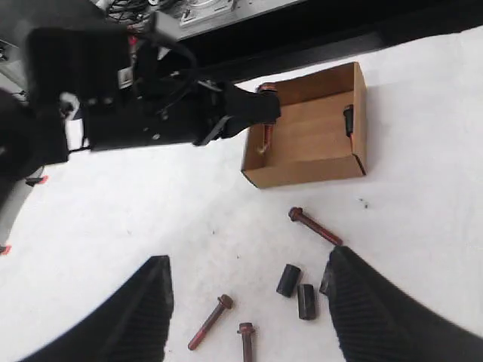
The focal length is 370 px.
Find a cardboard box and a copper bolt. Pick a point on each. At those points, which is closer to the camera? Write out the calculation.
Cardboard box: at (311, 150), depth ≈ 51.7 cm
Copper bolt: at (247, 329), depth ≈ 41.8 cm
Depths: 41.8 < 51.7
Closer: copper bolt
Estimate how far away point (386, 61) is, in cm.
53.6
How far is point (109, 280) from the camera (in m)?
0.563
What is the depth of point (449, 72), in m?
0.478
